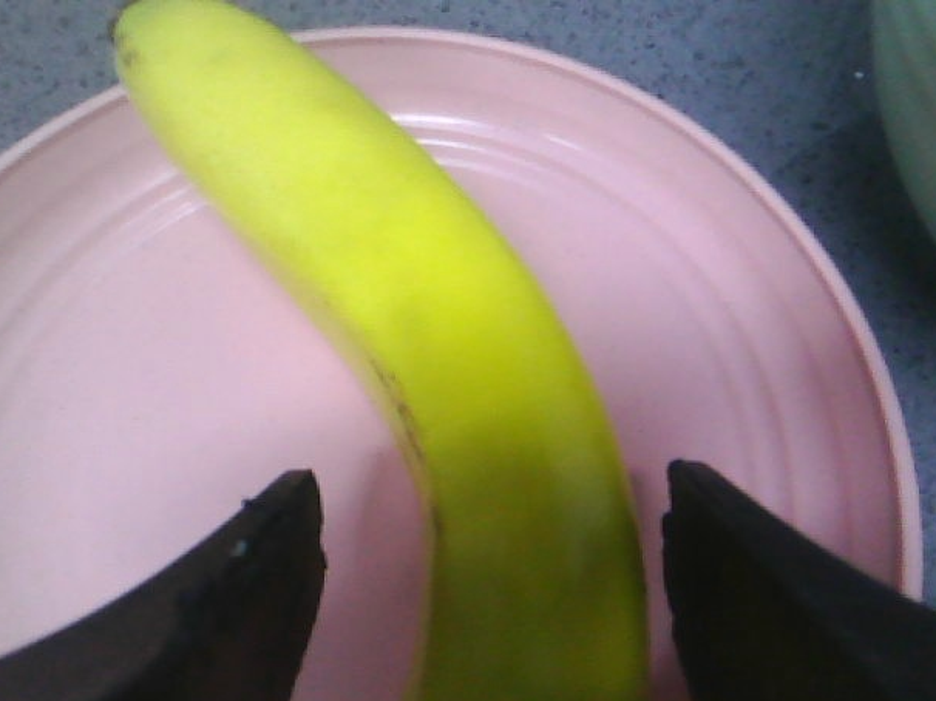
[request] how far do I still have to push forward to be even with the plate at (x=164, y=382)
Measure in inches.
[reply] 2.1 inches
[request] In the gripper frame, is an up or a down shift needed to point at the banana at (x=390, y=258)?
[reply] up
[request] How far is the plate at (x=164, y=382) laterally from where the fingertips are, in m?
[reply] 0.068 metres to the left
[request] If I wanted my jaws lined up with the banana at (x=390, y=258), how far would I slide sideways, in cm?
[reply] 1.5 centimetres to the left
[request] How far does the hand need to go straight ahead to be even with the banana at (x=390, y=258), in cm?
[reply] 2.4 centimetres
